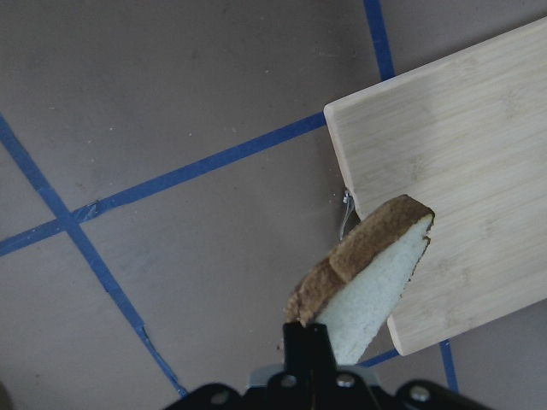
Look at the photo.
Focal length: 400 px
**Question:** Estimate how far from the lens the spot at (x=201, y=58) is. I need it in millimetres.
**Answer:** 240 millimetres

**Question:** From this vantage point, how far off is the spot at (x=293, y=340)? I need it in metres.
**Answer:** 0.141 metres

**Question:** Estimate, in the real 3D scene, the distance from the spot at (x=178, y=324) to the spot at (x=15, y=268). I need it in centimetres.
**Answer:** 12.3 centimetres

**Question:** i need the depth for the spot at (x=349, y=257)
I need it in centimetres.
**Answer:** 15.9 centimetres

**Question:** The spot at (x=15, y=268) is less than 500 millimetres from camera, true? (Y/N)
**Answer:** Y

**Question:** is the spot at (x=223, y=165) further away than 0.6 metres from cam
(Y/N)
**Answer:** N

